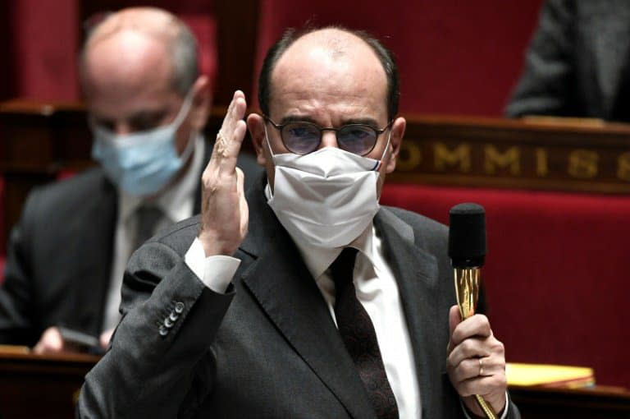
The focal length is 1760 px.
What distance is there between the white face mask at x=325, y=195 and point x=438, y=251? The distance is about 21 centimeters.
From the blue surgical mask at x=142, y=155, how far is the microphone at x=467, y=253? I get 100 centimeters.
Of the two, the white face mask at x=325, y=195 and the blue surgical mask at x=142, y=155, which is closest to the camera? The white face mask is closer.
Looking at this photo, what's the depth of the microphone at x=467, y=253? Around 181 centimeters.
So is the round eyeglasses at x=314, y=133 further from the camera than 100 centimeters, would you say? yes
